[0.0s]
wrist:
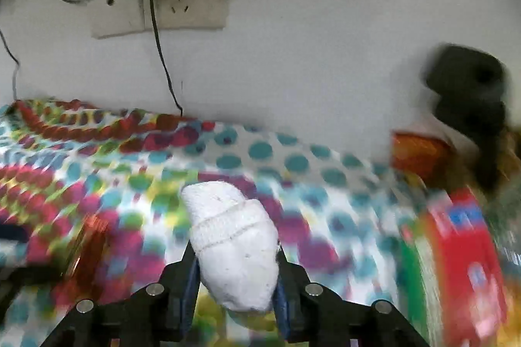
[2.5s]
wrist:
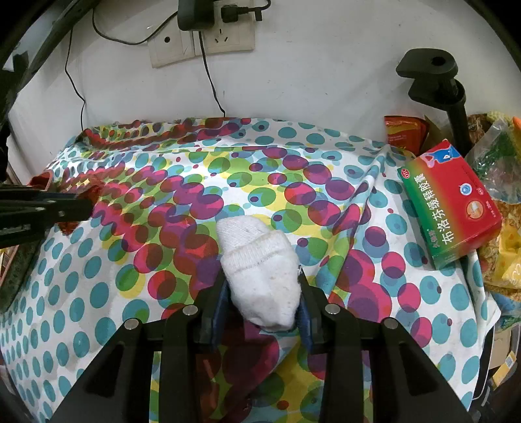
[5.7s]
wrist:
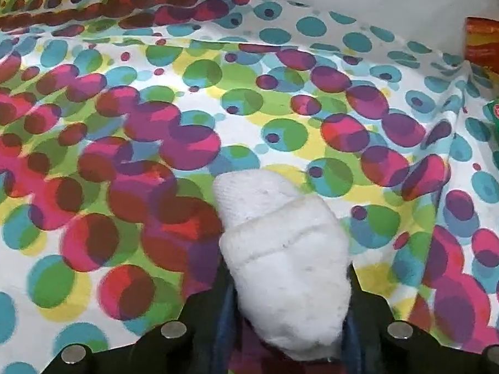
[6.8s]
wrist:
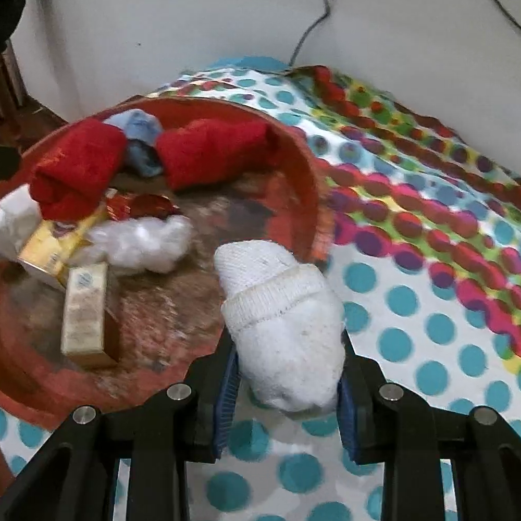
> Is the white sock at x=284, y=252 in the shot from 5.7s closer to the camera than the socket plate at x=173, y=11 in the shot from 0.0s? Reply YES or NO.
YES
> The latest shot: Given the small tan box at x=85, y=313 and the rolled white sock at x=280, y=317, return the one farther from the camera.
small tan box
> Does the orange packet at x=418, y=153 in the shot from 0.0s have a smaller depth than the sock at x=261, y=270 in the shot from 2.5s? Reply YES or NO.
NO
